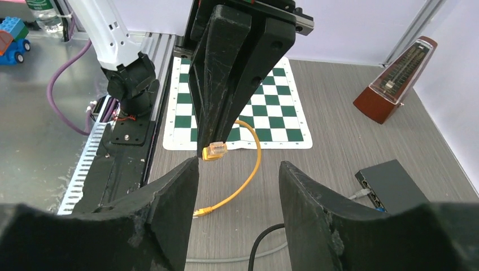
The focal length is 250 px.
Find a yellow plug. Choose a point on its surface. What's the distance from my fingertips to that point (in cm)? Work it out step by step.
Where the fingertips would meet: at (235, 164), depth ~ 14.9 cm
Yellow plug: at (215, 151), depth ~ 19.1 cm
Ahead = object depth - fingertip depth = 19.1 - 14.9 = 4.2 cm
Right of the fingertips ~ -1.7 cm
Down from the fingertips ~ -0.5 cm
Distance = sqrt(ahead**2 + right**2 + down**2) = sqrt(4.2**2 + (-1.7)**2 + (-0.5)**2) = 4.6 cm
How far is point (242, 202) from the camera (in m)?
0.468
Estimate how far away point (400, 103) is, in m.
0.597
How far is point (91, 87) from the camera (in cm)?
59.7
